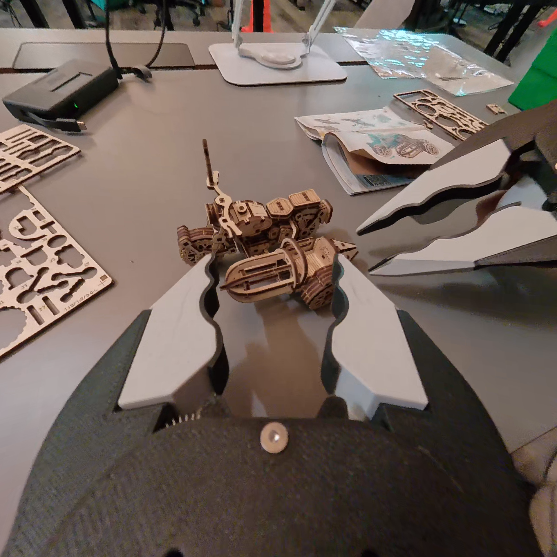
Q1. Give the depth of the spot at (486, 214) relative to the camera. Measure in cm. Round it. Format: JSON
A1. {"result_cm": 19}

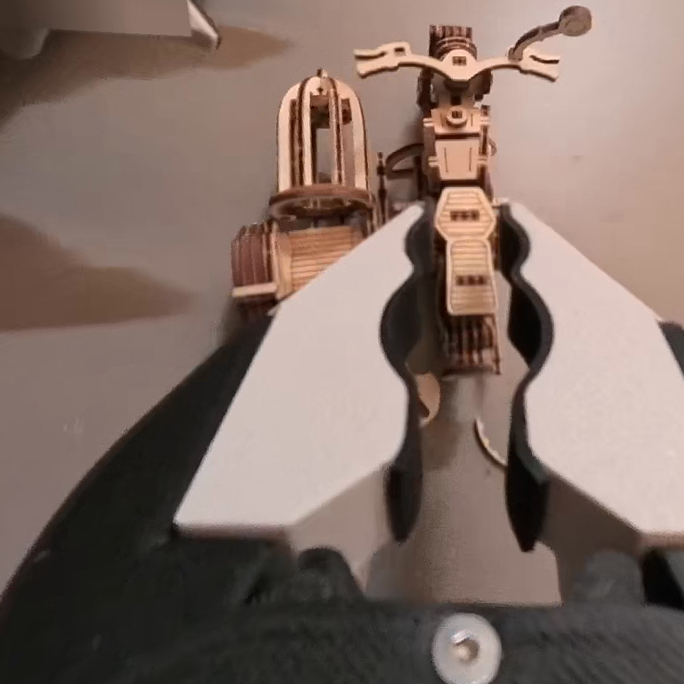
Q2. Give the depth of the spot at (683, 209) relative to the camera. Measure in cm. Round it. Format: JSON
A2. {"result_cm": 21}

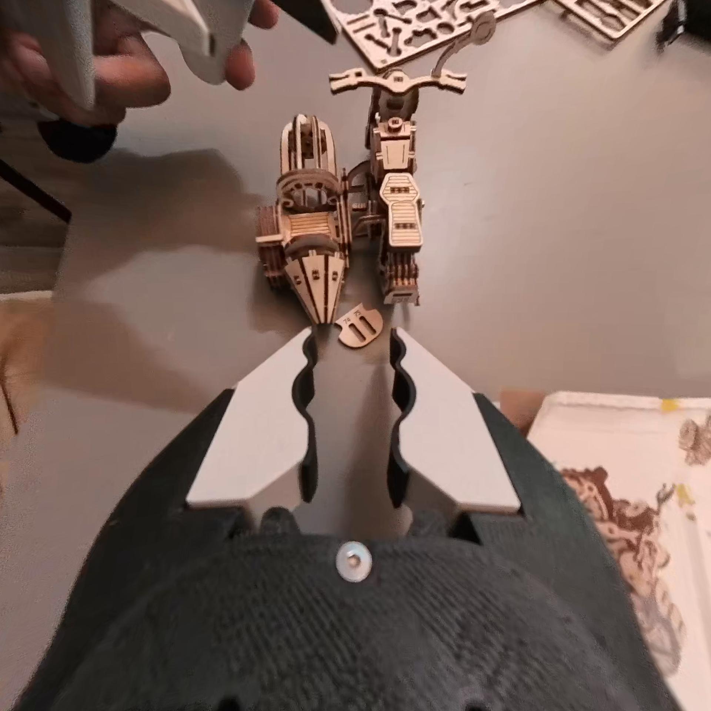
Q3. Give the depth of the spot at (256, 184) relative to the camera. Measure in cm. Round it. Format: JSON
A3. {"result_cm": 20}

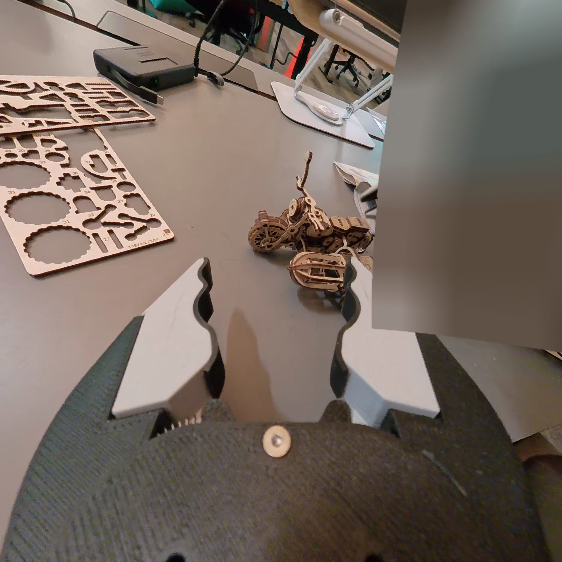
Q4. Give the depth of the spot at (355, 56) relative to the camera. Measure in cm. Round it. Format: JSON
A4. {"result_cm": 382}

